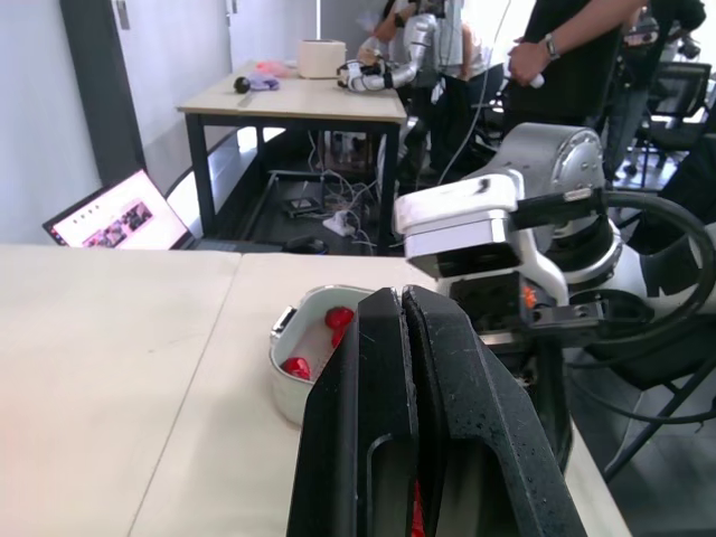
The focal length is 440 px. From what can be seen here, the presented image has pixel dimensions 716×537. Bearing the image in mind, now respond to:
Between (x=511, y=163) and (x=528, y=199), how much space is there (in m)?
0.126

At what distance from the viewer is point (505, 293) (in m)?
0.194

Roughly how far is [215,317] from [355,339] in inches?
19.93

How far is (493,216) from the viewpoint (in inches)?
6.35

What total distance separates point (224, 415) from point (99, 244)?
0.638 metres

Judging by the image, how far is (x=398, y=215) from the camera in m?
0.184

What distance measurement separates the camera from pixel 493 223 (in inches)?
6.33

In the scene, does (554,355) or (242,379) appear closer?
(554,355)

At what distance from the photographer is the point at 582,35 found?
3.298 feet

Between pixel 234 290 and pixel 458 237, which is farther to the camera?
pixel 234 290

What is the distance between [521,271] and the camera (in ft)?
0.627

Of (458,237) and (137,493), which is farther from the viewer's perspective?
(137,493)

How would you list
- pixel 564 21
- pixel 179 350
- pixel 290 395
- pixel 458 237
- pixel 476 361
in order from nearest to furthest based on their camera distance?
1. pixel 476 361
2. pixel 458 237
3. pixel 290 395
4. pixel 179 350
5. pixel 564 21

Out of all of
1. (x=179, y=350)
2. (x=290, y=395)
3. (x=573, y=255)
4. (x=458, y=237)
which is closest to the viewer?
(x=458, y=237)

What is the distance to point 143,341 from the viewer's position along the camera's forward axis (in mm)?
500

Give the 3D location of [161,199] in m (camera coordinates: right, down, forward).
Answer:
(-0.481, -0.161, 1.052)

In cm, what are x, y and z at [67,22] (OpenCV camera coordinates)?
(-77.2, -63.9, 114.0)

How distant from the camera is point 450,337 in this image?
0.236ft

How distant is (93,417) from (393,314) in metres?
0.441

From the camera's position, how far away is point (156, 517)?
338 millimetres

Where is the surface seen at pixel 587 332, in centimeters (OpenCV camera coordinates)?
(10.1, 2.9, 19.5)

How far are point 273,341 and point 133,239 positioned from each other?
27.38 inches

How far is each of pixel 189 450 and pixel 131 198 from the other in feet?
2.494
